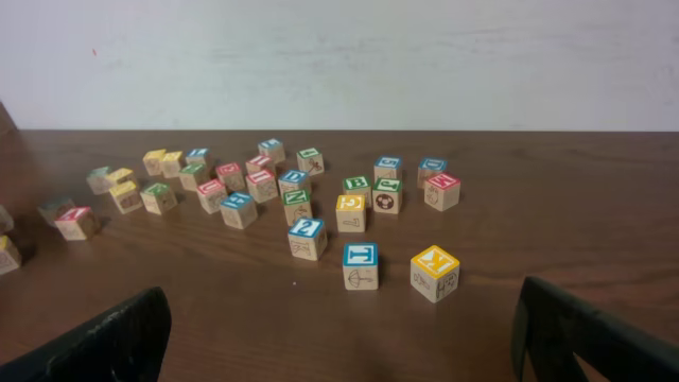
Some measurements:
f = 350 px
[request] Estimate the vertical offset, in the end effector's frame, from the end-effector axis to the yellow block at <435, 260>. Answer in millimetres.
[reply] Down: 107 millimetres
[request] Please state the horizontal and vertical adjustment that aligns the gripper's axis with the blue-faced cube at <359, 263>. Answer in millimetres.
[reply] Right: 19 millimetres; down: 112 millimetres
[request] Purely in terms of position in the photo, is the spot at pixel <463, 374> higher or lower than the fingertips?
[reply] Lower
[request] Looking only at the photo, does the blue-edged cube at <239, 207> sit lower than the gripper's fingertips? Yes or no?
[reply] No
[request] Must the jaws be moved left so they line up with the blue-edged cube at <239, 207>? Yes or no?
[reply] Yes
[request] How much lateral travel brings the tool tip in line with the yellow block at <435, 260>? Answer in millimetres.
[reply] Right: 84 millimetres
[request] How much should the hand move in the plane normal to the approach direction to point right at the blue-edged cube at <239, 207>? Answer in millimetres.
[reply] Left: 113 millimetres; down: 112 millimetres
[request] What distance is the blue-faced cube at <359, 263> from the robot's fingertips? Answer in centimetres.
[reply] Approximately 20.8 centimetres
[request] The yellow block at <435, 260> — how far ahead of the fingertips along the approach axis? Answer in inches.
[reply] Approximately 6.8 inches
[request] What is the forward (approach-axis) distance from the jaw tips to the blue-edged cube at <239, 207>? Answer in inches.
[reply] Approximately 10.9 inches
